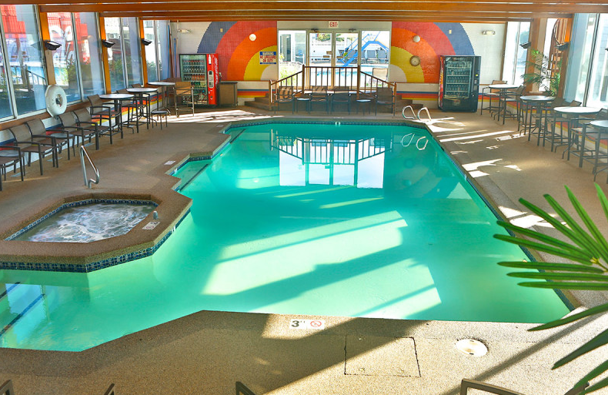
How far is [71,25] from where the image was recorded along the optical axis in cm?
1045

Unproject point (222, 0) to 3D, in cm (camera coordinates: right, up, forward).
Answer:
(-120, 287, 739)

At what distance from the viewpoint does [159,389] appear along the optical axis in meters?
2.89

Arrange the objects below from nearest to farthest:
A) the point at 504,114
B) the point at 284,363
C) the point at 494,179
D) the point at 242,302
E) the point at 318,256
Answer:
1. the point at 284,363
2. the point at 242,302
3. the point at 318,256
4. the point at 494,179
5. the point at 504,114

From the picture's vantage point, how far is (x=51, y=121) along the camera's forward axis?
9.27m

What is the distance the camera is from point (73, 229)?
591 centimetres

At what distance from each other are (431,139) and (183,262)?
7.99 m

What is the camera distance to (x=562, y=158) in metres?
8.80

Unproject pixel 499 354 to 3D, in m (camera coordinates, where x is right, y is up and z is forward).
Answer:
(1.24, -0.99, 3.20)

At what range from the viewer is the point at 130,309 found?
14.5 feet

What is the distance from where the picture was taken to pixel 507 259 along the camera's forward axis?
216 inches

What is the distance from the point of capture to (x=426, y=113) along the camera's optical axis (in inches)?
579

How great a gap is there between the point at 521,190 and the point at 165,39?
40.2ft

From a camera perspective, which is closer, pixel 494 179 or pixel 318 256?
pixel 318 256

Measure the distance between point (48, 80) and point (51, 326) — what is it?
21.9 ft

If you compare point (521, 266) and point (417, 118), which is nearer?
point (521, 266)

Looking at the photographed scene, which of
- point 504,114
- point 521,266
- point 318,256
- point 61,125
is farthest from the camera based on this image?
point 504,114

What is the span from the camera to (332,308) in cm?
448

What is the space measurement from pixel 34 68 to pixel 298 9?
15.9ft

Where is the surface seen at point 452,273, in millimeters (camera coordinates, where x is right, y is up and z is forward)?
(1493, -768, 5099)

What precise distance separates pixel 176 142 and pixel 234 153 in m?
1.20

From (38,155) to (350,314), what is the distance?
643 centimetres

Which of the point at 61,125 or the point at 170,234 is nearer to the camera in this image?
the point at 170,234
